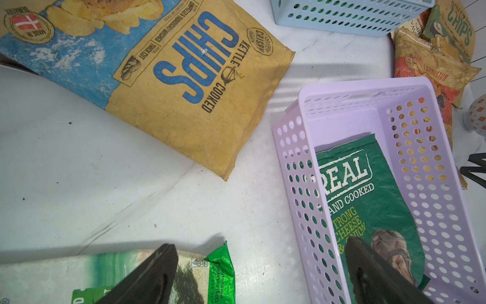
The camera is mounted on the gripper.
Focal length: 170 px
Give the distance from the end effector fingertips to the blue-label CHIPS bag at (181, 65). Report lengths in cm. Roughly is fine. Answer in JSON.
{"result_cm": 18}
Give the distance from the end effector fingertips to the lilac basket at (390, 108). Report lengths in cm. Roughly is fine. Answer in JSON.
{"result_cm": 34}
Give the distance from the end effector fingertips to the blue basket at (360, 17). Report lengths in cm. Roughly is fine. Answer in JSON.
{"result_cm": 37}
